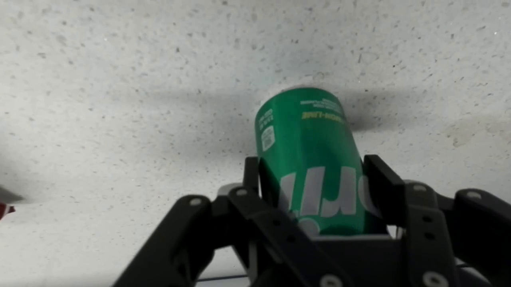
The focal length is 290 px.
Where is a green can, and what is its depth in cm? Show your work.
Location: (307, 152)
Opposite edges: (270, 184), (358, 153)
Size in the image = sqrt((358 - 270)**2 + (184 - 153)**2) = 93 px
Actual size ~ 4.7 cm
Depth = focal length * actual size / size in the image = 290 * 4.7 / 93 = 14.7 cm
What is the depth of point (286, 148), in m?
0.145
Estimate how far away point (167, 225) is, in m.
0.101
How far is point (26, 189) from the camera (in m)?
0.226
